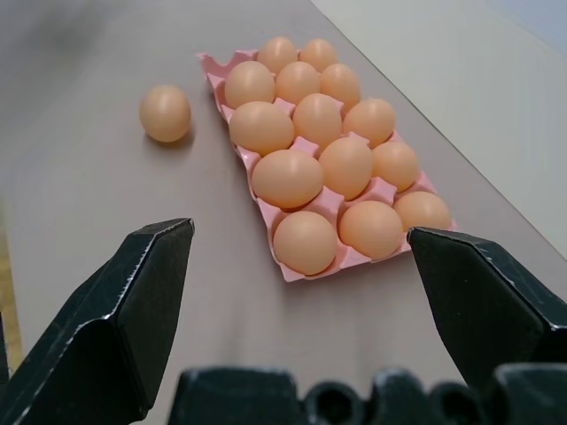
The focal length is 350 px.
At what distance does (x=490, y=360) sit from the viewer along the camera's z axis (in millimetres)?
68

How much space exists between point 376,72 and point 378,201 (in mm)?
249

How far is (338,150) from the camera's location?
246 millimetres

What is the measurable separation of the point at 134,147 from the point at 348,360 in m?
0.217

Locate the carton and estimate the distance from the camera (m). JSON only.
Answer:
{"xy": [281, 264], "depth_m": 0.205}

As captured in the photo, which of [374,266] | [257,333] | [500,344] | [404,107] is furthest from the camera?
[404,107]

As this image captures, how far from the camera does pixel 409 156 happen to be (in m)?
0.260

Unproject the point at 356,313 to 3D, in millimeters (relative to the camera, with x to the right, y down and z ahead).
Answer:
(49, 64, 219)

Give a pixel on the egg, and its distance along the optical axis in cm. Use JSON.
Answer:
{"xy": [166, 112], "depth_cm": 26.0}

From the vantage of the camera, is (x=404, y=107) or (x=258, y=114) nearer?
(x=258, y=114)

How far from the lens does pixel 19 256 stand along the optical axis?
0.668 feet

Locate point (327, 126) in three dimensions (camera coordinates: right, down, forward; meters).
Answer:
(0.037, -0.066, 0.266)

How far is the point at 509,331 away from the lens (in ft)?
0.207

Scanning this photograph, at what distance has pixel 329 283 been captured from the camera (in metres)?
0.231

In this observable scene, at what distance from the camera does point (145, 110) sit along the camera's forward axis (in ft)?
0.851

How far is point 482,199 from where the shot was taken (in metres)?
0.316

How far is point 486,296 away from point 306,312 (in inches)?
6.06

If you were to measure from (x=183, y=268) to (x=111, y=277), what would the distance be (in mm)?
31

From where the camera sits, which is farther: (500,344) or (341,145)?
(341,145)
